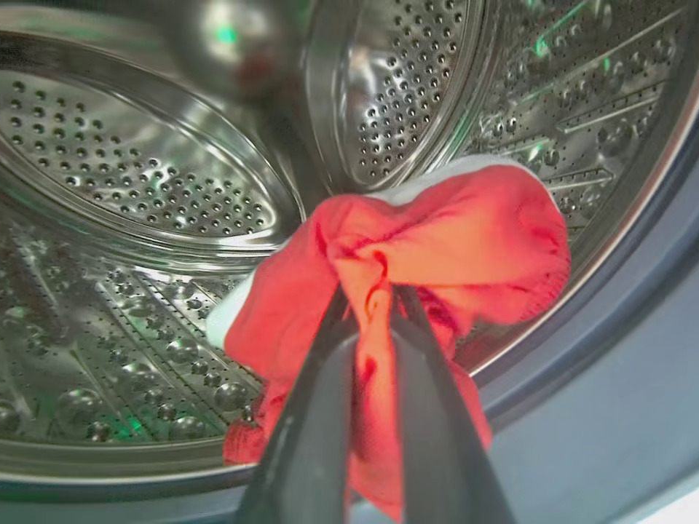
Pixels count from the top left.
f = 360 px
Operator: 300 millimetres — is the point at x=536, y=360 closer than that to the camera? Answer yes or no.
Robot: yes
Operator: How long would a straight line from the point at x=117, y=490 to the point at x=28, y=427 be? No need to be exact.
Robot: 46 millimetres
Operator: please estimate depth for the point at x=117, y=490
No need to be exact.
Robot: 168 millimetres
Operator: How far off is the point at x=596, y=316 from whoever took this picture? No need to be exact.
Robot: 181 millimetres
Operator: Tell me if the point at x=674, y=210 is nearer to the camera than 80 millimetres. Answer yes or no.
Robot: no
